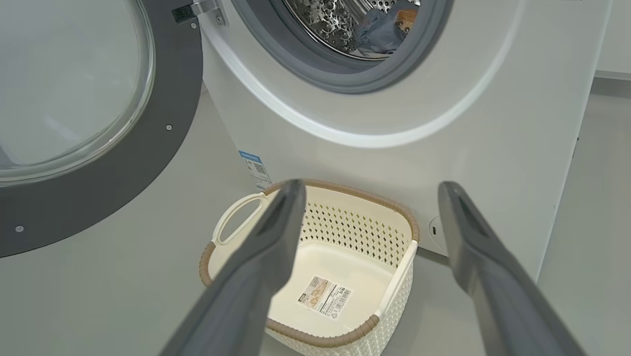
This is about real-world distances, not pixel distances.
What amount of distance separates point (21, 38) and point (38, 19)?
2.4cm

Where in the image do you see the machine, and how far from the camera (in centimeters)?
(505, 84), 29.6 centimeters

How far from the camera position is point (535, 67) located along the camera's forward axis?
27.0 cm

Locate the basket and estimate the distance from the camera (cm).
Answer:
(359, 225), 55.6 cm

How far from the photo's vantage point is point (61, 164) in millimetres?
409

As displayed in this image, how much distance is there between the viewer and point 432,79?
35.8 cm

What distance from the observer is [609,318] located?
418 millimetres

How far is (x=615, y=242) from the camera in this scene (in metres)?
0.490

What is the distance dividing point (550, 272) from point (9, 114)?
707 mm

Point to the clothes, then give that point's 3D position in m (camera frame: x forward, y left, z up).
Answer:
[387,28], at (0.445, -0.098, 0.207)

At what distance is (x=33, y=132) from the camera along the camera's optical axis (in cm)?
37.8

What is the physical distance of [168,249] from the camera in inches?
28.42

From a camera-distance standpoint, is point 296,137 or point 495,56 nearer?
point 495,56

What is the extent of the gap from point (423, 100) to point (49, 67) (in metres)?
0.396

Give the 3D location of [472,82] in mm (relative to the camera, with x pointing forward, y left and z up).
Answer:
(323, -159, 98)

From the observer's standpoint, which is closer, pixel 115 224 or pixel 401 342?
pixel 401 342

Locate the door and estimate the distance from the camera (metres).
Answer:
(34,50), 0.347 metres

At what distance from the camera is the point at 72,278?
2.397 feet

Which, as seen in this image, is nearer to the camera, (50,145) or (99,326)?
(50,145)

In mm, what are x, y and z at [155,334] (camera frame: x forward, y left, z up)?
(585, 254, -249)

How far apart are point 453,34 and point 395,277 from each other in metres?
0.267
